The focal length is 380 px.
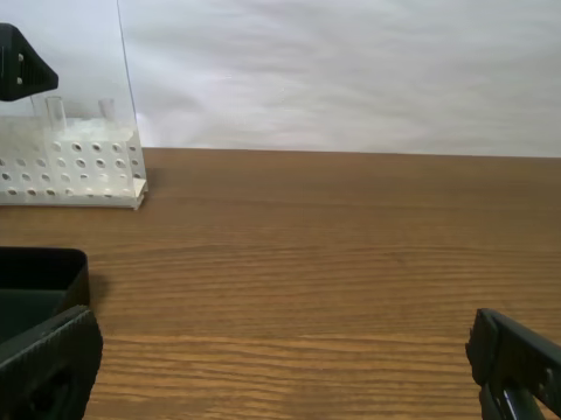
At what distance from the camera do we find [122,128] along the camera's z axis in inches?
17.41

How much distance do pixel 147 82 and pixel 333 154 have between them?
30.8cm

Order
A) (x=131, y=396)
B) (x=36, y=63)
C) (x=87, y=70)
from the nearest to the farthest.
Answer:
(x=131, y=396) < (x=36, y=63) < (x=87, y=70)

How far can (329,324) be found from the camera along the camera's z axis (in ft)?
1.050

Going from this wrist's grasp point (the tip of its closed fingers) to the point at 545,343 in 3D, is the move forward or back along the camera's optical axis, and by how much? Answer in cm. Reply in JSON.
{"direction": "back", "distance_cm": 2.3}

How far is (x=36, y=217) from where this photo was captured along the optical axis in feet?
1.454

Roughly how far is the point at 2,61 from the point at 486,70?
613 mm

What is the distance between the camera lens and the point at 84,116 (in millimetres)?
595

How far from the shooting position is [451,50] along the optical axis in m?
0.559

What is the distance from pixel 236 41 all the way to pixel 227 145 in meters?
0.160

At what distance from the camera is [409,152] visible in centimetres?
64.5

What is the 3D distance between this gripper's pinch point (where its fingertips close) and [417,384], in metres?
0.225

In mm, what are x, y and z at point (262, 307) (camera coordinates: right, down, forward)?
(-16, 86, 334)

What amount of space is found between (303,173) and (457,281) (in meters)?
0.271

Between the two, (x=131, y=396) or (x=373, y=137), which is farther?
(x=373, y=137)

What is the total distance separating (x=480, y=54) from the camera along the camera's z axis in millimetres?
563

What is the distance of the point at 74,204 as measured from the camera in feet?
1.527

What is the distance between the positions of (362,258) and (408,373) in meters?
0.138

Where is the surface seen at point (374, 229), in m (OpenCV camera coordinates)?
(0.111, 0.023, 0.447)

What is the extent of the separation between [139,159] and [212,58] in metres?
0.205

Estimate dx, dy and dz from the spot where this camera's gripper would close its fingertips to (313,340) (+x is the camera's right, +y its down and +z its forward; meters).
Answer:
(0.025, 0.075, 0.208)

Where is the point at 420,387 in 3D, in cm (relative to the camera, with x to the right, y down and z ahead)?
(10.1, 12.9, 27.1)

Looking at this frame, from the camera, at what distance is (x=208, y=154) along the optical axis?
611mm

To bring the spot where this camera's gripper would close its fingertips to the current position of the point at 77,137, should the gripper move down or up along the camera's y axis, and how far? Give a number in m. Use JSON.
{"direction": "up", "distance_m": 0.111}

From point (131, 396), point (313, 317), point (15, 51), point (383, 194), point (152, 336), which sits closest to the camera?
point (131, 396)

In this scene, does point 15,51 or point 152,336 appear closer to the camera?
point 152,336

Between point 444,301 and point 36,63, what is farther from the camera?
point 36,63
